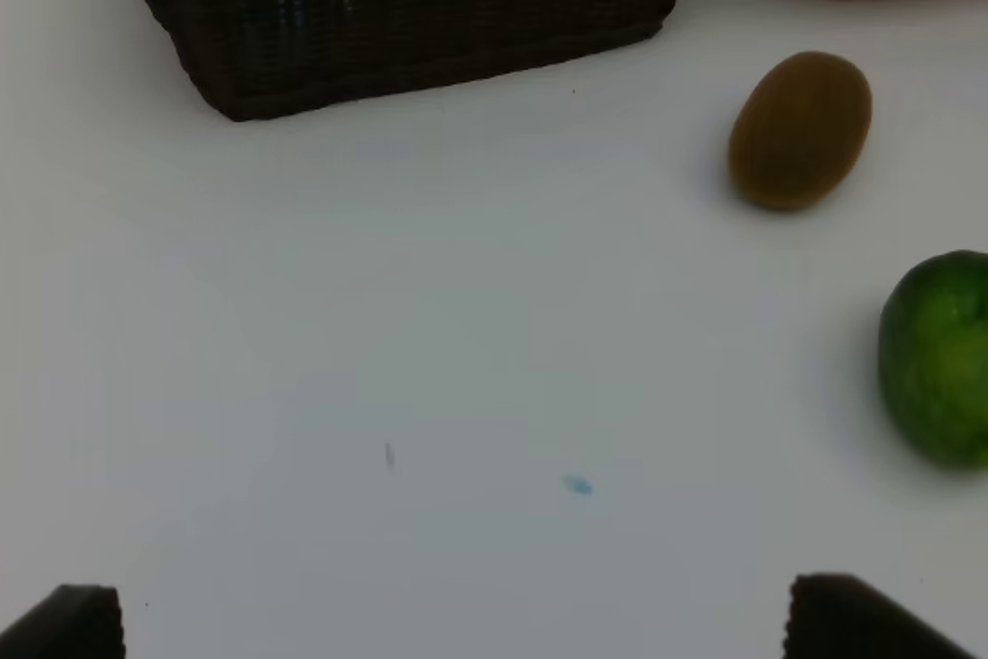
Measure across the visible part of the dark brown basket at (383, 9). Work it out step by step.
Actual size ≈ 24.5 cm
Edges: (155, 16), (665, 16)
Size in the image = 665 - 155 = 510 px
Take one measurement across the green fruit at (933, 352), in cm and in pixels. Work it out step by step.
Actual size ≈ 7.3 cm
Edges: (933, 259), (933, 458)
Size in the image = 458 - 259 = 199 px
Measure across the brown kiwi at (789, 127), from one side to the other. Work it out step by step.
Actual size ≈ 5.3 cm
Edges: (744, 104), (855, 160)
Size in the image = √((855 - 744)² + (160 - 104)²) = 124 px
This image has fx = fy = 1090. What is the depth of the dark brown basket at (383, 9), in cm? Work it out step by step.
Distance = focal length × actual size / size in the image = 1090 × 24.5 / 510 = 52.4 cm
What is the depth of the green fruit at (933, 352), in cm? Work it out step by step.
Distance = focal length × actual size / size in the image = 1090 × 7.3 / 199 = 40.0 cm
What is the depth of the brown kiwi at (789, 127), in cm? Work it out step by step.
Distance = focal length × actual size / size in the image = 1090 × 5.3 / 124 = 46.6 cm
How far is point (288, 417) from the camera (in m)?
0.423
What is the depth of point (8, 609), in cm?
37.2
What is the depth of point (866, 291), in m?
0.469
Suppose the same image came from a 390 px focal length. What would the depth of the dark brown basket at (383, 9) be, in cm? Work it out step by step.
Distance = focal length × actual size / size in the image = 390 × 24.5 / 510 = 18.7 cm
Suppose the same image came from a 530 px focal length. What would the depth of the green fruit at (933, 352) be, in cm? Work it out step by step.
Distance = focal length × actual size / size in the image = 530 × 7.3 / 199 = 19.4 cm
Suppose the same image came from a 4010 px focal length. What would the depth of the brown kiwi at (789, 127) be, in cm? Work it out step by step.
Distance = focal length × actual size / size in the image = 4010 × 5.3 / 124 = 171.4 cm
